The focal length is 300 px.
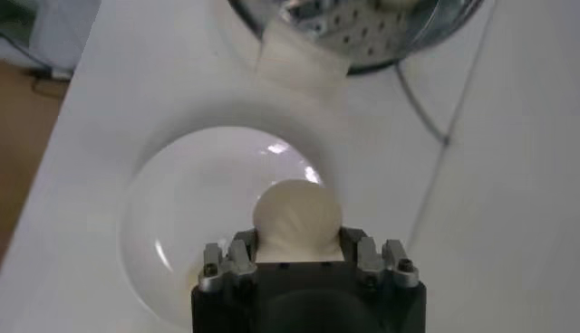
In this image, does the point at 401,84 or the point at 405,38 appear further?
the point at 401,84

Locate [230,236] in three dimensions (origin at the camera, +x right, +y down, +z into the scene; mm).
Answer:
(-97, 102, 470)

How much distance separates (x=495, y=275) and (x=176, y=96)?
59.8 cm

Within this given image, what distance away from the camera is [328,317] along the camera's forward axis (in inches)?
4.93

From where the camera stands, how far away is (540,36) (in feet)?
1.56

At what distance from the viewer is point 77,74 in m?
0.40

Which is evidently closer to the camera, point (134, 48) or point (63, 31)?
point (134, 48)

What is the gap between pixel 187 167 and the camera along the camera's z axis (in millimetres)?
435

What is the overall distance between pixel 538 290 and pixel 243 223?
49.4 cm

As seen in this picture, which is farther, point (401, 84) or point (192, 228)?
point (401, 84)

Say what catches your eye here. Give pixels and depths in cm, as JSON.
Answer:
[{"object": "plate", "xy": [181, 208], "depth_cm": 44.4}]

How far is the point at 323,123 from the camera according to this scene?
496mm

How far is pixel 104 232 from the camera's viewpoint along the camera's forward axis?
0.42m

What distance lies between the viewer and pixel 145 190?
16.34 inches

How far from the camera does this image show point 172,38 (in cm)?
42.5

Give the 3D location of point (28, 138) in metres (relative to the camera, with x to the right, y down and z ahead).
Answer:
(-0.907, -0.113, 1.016)

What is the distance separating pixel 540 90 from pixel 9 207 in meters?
1.52

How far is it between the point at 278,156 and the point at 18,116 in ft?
3.50
